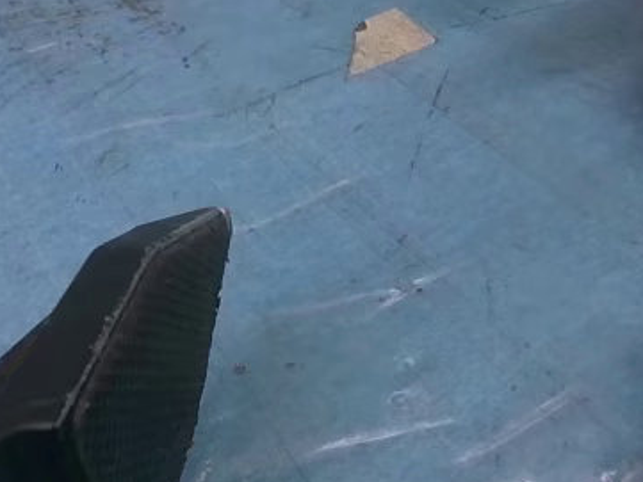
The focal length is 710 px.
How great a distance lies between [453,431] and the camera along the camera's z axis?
0.360 ft

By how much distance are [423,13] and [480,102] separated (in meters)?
0.051

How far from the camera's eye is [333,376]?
0.119 meters

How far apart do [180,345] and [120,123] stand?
106mm

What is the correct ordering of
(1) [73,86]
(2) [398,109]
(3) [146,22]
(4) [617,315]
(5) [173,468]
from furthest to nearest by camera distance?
(3) [146,22]
(1) [73,86]
(2) [398,109]
(4) [617,315]
(5) [173,468]

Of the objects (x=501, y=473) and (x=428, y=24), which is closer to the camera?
(x=501, y=473)

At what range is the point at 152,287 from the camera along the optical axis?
0.080 meters

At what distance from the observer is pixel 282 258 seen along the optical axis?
140mm

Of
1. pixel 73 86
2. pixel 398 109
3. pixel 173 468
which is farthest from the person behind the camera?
pixel 73 86

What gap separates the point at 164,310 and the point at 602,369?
0.237 feet

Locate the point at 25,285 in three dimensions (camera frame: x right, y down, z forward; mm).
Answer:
(-58, 9, 144)

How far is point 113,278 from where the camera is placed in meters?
0.079

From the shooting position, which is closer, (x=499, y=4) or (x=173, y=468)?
(x=173, y=468)

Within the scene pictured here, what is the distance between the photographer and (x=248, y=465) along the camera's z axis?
0.110 m

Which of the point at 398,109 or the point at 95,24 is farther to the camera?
the point at 95,24

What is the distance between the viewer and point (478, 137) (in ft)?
0.528

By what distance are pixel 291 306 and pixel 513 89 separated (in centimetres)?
8.5

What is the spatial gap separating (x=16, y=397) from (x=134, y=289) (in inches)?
0.64

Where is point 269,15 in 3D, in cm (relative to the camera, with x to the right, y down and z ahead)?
(-1.6, -7.0, 21.5)

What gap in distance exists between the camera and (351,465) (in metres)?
0.108

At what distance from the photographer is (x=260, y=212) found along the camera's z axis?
0.151 m

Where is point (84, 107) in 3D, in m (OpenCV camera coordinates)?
(-0.061, -0.035, 0.187)
